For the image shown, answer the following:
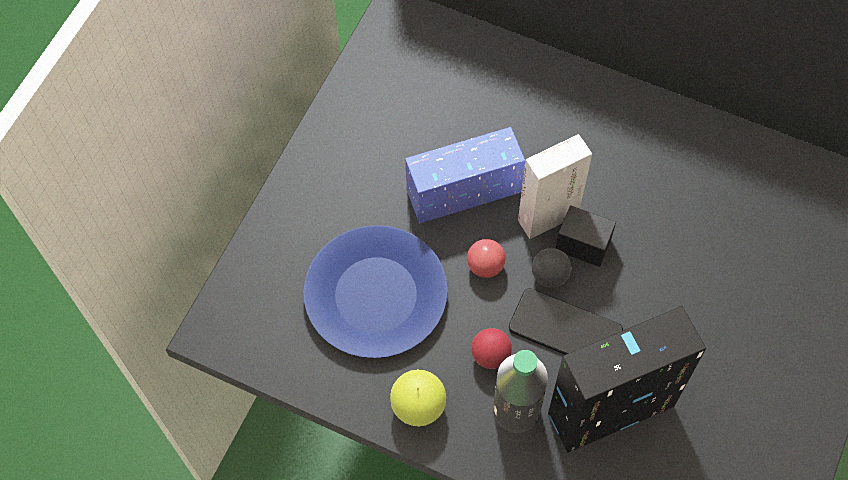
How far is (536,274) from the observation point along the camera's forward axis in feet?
5.839

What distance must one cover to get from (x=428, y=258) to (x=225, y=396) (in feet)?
2.765

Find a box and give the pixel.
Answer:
(585, 235)

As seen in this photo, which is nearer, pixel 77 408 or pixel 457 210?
pixel 457 210

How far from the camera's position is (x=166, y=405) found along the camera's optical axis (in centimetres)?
219.0

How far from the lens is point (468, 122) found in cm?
193.3

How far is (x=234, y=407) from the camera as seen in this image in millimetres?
2584

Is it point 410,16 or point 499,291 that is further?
point 410,16

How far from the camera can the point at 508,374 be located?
5.189 feet

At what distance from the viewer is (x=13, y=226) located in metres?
2.894

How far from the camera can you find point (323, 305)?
5.875 ft

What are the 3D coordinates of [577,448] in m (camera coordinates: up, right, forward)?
(-0.286, 0.211, 1.704)

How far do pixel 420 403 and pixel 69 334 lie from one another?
1.360 m

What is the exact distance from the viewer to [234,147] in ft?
6.608

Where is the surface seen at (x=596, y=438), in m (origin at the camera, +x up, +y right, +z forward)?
(-0.271, 0.236, 1.700)

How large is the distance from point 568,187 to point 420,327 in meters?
0.289

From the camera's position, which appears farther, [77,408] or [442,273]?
[77,408]

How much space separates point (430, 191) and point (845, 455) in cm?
134.3
